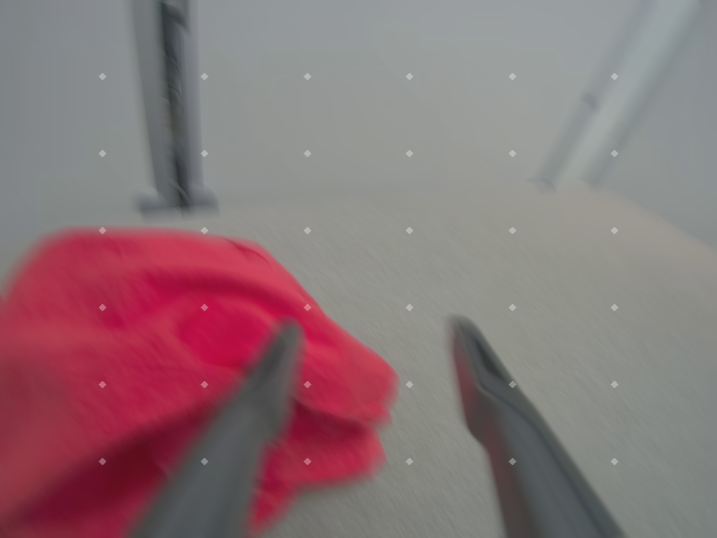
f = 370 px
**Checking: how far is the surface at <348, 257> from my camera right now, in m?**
0.291m.

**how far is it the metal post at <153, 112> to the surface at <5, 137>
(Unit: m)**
0.175m.

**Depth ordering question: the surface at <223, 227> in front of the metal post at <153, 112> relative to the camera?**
Yep.

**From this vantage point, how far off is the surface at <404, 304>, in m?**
0.266m.

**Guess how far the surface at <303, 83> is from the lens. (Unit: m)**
0.606m.

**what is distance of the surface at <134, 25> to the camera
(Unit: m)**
0.445m.

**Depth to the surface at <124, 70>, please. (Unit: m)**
0.471m.

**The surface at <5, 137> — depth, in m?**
0.448m.

